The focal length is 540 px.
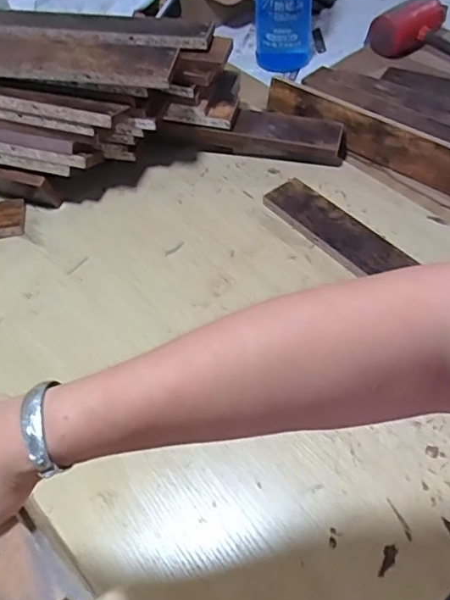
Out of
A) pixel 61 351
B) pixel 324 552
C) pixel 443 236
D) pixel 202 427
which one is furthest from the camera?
pixel 443 236

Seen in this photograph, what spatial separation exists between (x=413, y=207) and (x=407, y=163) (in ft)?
0.26

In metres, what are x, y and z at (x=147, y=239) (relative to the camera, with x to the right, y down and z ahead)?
(-0.104, -0.082, 0.726)

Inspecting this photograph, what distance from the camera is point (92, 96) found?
27.63 inches

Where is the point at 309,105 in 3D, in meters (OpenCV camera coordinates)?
(0.134, -0.307, 0.842)

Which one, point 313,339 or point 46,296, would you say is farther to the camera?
point 46,296

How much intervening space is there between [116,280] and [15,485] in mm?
415

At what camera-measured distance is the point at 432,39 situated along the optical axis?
990mm

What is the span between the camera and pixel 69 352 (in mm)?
620

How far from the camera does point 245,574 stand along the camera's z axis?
0.47 metres

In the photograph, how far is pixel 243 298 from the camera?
65.5cm

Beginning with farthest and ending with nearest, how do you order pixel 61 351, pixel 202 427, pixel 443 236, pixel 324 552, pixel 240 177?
pixel 240 177 > pixel 443 236 > pixel 61 351 > pixel 324 552 > pixel 202 427

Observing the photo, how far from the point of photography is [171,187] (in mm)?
792

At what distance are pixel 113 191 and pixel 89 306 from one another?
0.22 m

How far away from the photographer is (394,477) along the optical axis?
1.678ft

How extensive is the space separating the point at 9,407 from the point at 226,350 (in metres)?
0.12

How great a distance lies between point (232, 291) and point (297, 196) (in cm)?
17.6

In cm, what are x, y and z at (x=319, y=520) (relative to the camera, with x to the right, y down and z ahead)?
(8.4, 19.6, 49.6)

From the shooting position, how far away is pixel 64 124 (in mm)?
687

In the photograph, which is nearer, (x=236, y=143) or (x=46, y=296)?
(x=46, y=296)

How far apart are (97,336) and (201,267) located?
0.511 feet

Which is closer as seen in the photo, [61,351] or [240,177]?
[61,351]

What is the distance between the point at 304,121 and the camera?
81.0cm
